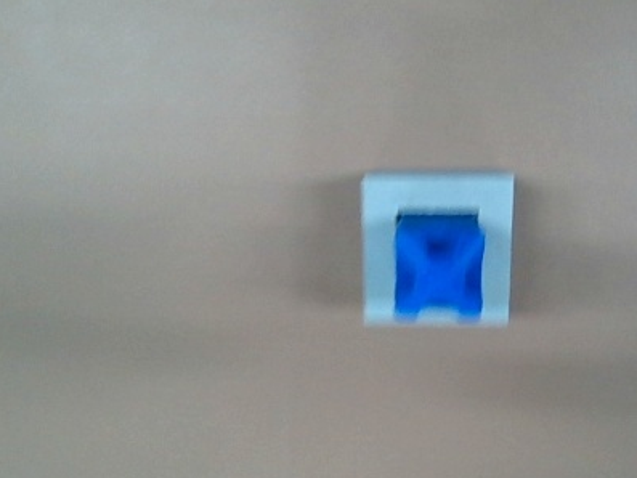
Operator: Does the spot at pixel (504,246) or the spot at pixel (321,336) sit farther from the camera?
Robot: spot at pixel (321,336)
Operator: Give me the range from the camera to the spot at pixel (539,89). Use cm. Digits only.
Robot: 43.2
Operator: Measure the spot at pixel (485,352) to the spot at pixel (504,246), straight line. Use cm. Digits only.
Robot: 12.3
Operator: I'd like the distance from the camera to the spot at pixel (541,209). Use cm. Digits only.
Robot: 44.4
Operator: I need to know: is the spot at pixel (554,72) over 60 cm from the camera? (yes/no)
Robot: no
